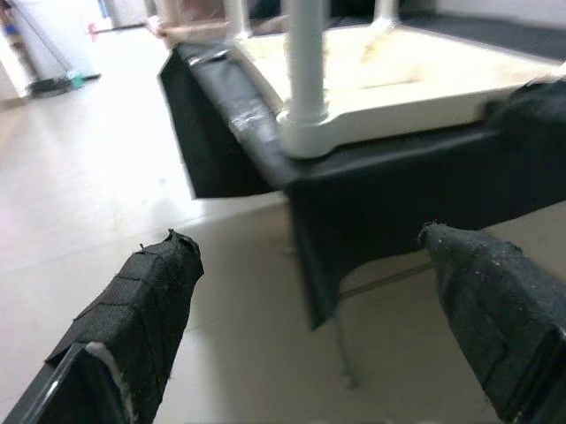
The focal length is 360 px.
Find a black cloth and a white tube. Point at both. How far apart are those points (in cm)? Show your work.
Black cloth: pixel (504, 305), depth ≈ 7.0 cm
White tube: pixel (307, 106), depth ≈ 33.4 cm
Difference across the image ≈ 12.0 cm
Depth difference = 33.4 - 7.0 = 26.4 cm
Straight-line distance = √(difference across the image² + depth difference²) = √(12.0² + 26.4²) = 29.0 cm
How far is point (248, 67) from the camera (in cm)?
63.9
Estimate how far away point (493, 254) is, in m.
0.08
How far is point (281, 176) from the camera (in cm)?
33.8
